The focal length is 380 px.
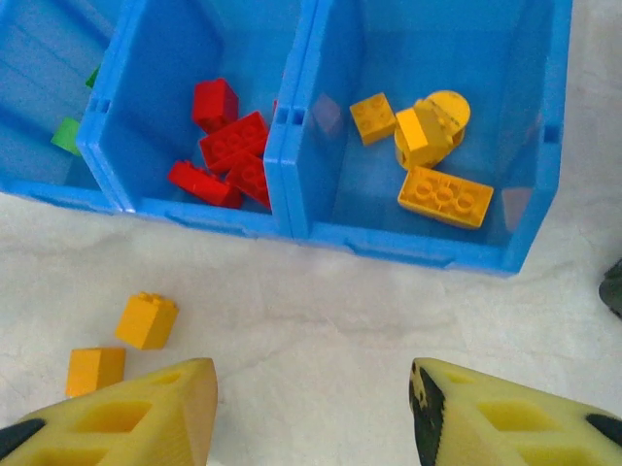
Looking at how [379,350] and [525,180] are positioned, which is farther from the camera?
[379,350]

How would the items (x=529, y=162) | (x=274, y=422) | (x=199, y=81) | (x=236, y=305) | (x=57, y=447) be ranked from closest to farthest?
(x=57, y=447)
(x=529, y=162)
(x=274, y=422)
(x=236, y=305)
(x=199, y=81)

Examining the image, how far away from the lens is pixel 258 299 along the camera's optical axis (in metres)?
0.335

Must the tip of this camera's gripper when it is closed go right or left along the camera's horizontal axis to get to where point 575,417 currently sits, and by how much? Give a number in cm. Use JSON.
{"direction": "right", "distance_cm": 4.3}

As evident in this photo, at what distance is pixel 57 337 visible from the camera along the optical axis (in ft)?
1.235

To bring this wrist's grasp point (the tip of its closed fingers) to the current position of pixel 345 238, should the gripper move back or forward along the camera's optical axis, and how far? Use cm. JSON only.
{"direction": "forward", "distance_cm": 17.9}

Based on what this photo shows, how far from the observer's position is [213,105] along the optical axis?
0.354 m

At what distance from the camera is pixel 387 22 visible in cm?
35.3

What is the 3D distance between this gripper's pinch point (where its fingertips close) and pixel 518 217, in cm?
17.9

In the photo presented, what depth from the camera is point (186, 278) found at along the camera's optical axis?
357mm

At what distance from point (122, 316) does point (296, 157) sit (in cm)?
21.5

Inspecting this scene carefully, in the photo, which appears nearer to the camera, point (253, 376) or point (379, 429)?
point (379, 429)

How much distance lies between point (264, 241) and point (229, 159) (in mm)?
80

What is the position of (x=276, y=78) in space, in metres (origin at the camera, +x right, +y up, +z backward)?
(-0.030, 0.156, -0.381)

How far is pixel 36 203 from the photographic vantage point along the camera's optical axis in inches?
16.75

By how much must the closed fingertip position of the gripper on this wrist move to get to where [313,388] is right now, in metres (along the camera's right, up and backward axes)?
(0.004, -0.089, -0.213)

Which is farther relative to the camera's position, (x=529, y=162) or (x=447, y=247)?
(x=447, y=247)

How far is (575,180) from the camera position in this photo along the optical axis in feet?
0.967

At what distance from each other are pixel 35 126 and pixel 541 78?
1.440 ft

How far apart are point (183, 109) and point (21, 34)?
0.168 m

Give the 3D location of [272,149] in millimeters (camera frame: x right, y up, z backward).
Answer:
(-21, 52, -237)

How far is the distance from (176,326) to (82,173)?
20.9 cm

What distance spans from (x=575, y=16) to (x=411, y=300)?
0.928ft

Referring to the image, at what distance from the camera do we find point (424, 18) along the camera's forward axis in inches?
13.36

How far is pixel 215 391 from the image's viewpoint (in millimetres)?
95

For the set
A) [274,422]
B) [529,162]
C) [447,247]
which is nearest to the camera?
[529,162]

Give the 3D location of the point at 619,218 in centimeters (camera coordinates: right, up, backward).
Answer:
(23.3, 1.1, -28.1)
